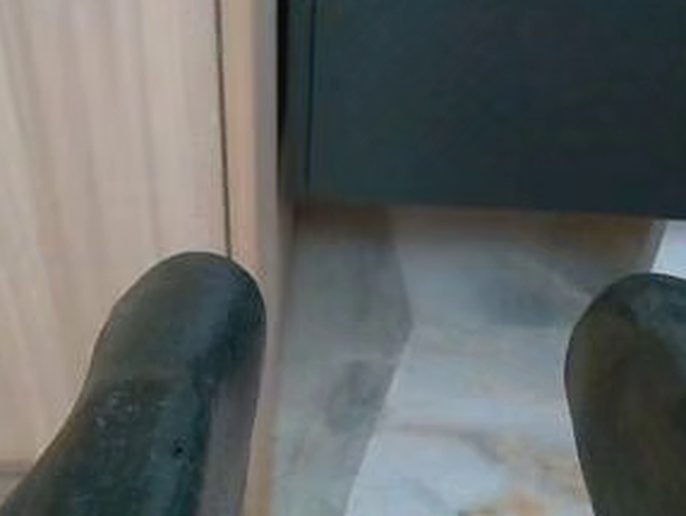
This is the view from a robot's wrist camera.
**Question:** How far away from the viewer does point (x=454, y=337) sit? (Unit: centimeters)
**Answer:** 96.4

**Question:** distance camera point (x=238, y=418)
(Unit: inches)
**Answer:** 3.7

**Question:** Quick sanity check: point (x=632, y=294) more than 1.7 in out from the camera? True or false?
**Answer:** True

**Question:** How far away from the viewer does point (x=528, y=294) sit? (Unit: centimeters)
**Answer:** 101.8

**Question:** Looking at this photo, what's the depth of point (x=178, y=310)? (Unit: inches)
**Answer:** 3.7

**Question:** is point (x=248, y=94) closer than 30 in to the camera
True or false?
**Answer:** True

